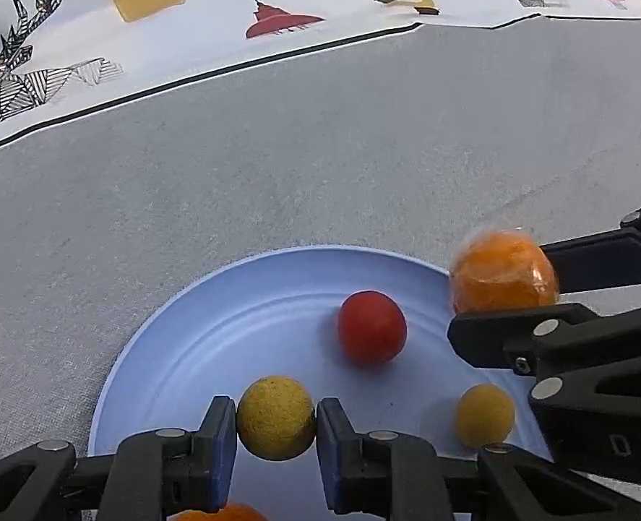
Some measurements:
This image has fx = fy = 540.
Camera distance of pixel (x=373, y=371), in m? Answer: Around 0.237 m.
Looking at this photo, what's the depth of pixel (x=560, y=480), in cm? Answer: Around 8.3 cm.
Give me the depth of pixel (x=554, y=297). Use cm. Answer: Around 16.2 cm.
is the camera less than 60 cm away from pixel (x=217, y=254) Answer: Yes.
